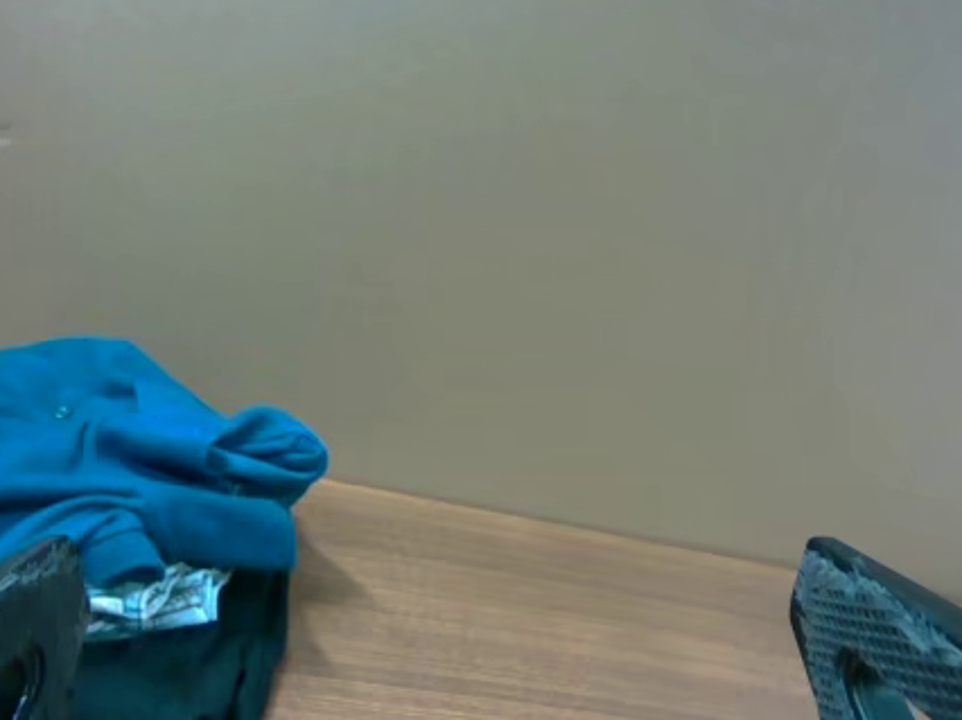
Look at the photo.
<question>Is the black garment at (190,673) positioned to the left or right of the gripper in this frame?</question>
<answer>I'd say left.</answer>
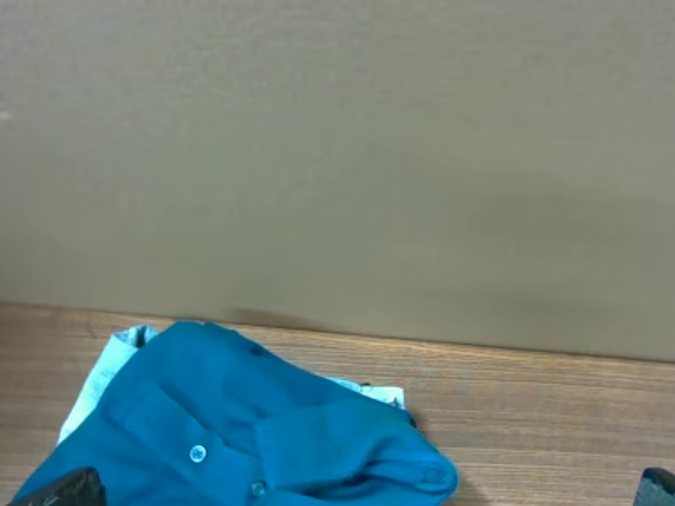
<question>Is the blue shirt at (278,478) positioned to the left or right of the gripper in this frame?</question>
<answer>I'd say left.</answer>
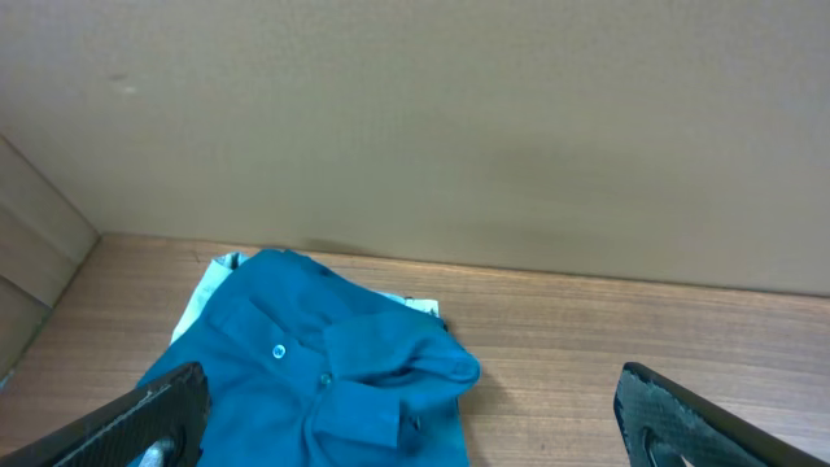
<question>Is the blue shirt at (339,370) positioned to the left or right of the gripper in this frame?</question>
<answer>I'd say left.</answer>
